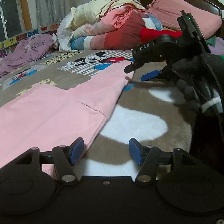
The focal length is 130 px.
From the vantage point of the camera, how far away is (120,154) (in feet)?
0.500

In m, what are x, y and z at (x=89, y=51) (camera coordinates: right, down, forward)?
(-0.138, -0.369, 0.723)

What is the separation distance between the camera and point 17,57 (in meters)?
1.048

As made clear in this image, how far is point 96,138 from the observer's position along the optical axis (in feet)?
0.585

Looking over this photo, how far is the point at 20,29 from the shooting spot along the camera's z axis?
113.0cm

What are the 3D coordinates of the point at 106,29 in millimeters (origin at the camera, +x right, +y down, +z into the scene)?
(-25, -469, 627)

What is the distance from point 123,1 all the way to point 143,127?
87.4 cm

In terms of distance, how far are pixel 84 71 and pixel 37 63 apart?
72.1cm

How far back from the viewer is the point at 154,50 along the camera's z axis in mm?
160

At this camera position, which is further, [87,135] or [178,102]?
[178,102]

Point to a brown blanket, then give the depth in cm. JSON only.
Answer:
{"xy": [142, 102], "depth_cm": 23.1}

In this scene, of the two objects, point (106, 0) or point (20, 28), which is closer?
point (106, 0)

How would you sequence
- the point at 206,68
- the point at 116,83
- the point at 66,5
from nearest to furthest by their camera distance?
the point at 206,68
the point at 116,83
the point at 66,5

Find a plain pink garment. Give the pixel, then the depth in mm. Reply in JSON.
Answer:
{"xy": [40, 110], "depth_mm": 243}

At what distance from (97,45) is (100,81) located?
53.0 centimetres

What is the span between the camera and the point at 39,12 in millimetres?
1136

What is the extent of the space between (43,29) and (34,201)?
1932 millimetres

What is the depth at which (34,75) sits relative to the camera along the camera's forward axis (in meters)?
0.530

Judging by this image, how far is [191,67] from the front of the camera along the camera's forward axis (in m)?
0.141
